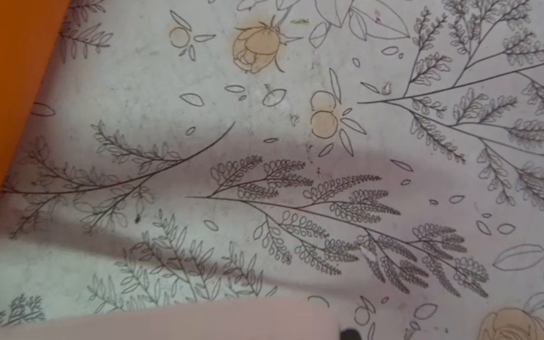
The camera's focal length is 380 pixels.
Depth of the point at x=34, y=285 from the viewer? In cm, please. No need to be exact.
approximately 15 cm
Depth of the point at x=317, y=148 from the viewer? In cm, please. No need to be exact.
approximately 14 cm
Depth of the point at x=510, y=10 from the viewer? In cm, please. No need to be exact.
approximately 13 cm
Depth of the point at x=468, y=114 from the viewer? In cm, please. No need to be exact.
approximately 13 cm
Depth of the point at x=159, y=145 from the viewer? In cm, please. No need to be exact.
approximately 15 cm
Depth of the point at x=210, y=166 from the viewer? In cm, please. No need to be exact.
approximately 15 cm
